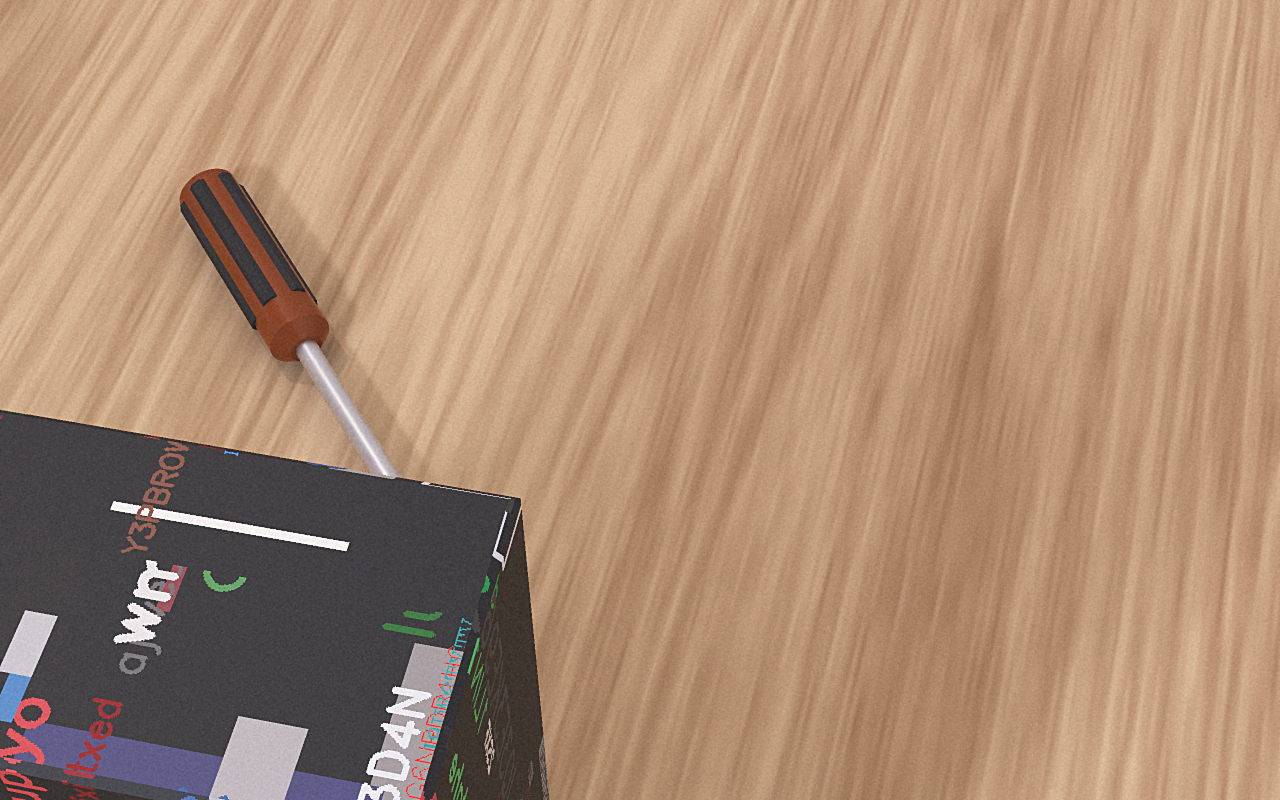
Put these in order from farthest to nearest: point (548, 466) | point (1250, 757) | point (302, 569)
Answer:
point (548, 466)
point (1250, 757)
point (302, 569)

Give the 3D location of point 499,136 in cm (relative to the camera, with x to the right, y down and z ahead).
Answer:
(-3.1, -5.7, 45.2)

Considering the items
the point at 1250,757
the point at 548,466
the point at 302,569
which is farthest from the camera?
the point at 548,466

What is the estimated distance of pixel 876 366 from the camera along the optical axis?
1.357 feet

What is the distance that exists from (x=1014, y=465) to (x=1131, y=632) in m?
0.041

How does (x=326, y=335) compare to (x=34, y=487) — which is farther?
(x=326, y=335)

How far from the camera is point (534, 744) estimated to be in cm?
21.5

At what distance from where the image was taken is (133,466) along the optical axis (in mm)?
185

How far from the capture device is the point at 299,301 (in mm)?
408

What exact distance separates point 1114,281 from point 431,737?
0.939 feet

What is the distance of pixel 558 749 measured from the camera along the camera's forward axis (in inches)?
14.31

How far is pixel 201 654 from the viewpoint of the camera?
174 millimetres

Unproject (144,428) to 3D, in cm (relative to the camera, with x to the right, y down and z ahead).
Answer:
(-9.7, 0.6, 40.6)

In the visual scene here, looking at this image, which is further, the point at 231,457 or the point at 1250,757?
the point at 1250,757

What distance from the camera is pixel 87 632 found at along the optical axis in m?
0.175

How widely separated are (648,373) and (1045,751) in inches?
4.27

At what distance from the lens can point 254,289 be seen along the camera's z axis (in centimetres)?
41.1

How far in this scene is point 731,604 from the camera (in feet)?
1.250

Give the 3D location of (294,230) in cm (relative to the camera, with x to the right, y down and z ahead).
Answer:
(-7.3, -3.6, 43.6)

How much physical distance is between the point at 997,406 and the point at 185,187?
17.1 centimetres

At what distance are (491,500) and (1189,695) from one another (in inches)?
8.69

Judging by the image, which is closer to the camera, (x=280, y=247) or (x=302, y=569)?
(x=302, y=569)

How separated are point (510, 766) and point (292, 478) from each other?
0.038 metres
